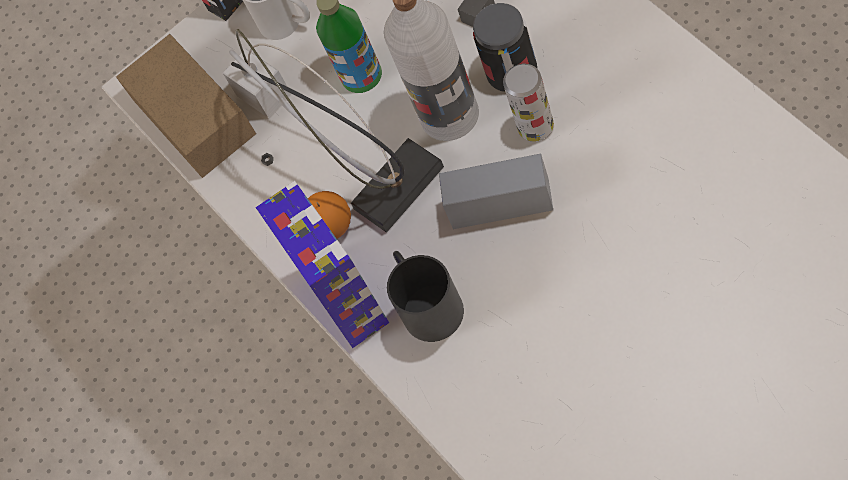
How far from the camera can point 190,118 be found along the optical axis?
7.403 ft

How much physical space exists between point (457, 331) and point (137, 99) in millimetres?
609

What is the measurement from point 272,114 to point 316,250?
0.427 meters

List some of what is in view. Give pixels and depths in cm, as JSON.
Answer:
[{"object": "can", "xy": [528, 102], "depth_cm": 210.1}, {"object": "box", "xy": [323, 263], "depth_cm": 194.1}]

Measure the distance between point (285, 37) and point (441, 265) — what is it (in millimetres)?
536

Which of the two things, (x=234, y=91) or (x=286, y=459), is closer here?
(x=234, y=91)

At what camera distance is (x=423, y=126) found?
223.0cm

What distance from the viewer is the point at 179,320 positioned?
3168 mm

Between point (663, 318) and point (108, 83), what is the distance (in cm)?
95.5

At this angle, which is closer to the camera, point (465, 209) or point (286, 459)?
point (465, 209)

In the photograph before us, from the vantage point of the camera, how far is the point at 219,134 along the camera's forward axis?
7.380 feet

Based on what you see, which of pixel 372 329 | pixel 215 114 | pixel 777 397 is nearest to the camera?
pixel 777 397

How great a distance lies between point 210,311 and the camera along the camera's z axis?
3162 millimetres

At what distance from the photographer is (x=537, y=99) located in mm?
2105

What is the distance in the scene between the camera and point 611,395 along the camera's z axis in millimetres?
2017

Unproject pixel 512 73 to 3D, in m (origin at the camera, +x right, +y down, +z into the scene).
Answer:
(0.121, -0.228, 2.102)

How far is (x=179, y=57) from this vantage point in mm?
2308

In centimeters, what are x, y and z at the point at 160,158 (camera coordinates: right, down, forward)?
(-57.4, -17.8, 334.9)
